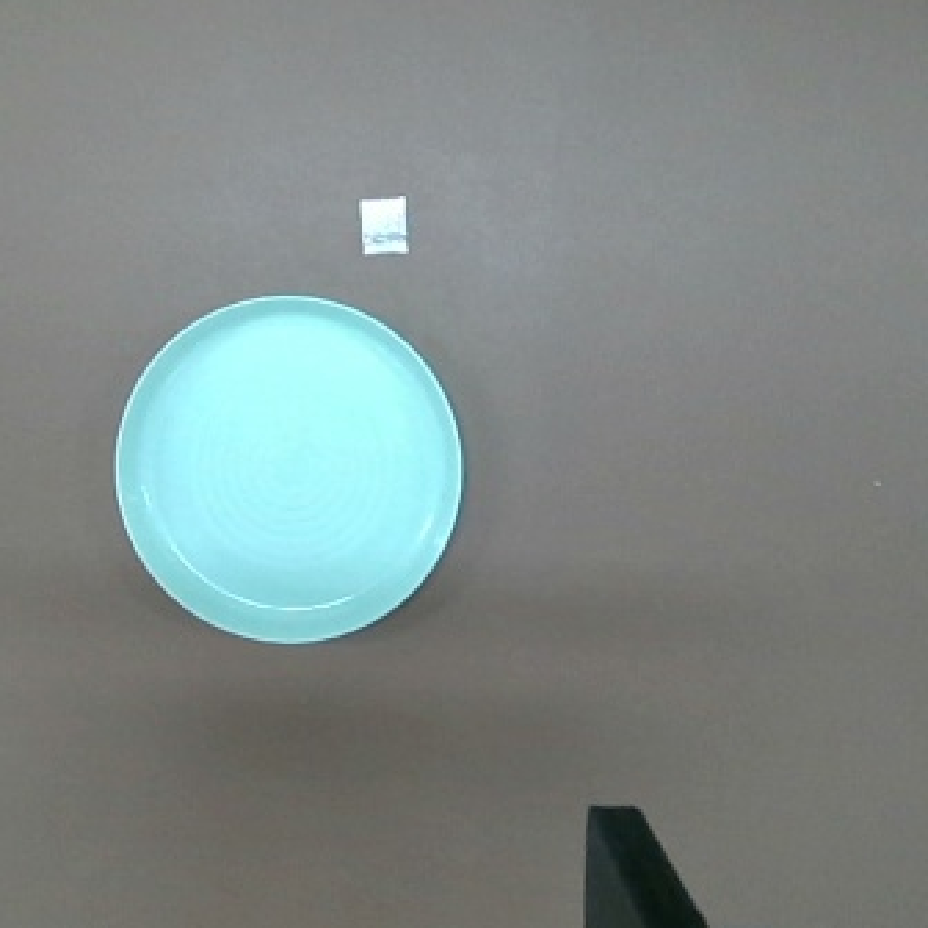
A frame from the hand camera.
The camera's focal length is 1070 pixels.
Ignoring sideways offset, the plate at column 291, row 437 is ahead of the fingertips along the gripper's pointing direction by 41 cm.
